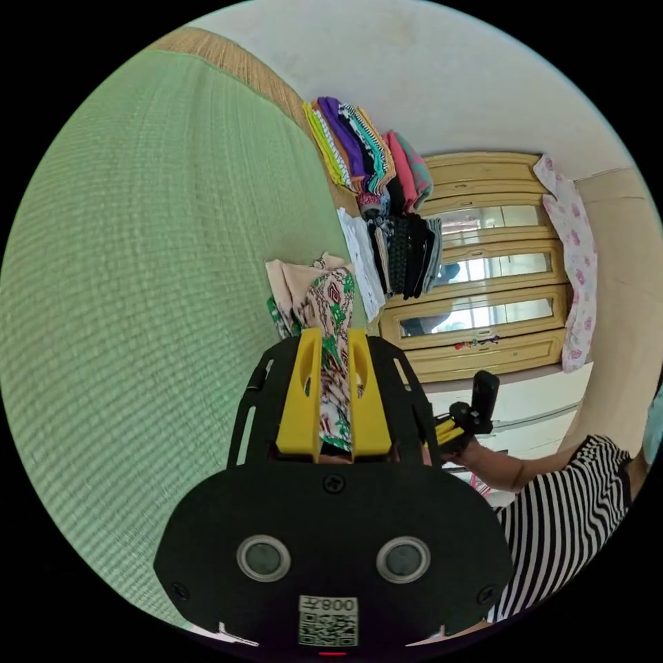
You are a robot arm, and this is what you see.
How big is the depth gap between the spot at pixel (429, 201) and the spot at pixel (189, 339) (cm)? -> The spot at pixel (429, 201) sits 89.5 centimetres further back.
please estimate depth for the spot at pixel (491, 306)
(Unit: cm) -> 119.1 centimetres from the camera.
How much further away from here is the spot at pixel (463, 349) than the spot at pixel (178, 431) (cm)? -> by 127.3 centimetres
